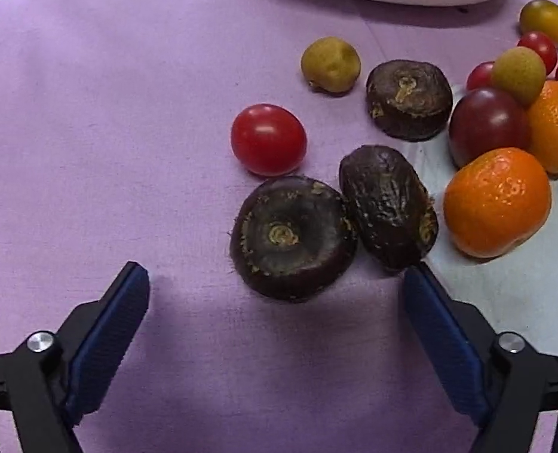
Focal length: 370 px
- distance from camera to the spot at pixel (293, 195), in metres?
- Close to 0.119 metres.
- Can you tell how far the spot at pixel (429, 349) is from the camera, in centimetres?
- 9.5 centimetres or so.
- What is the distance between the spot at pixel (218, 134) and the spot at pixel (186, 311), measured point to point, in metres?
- They're about 0.080 metres apart.
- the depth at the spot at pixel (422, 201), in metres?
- The spot at pixel (422, 201) sits about 0.109 metres away.
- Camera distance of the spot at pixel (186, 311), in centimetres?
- Roughly 12.6 centimetres.
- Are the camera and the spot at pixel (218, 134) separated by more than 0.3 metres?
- no
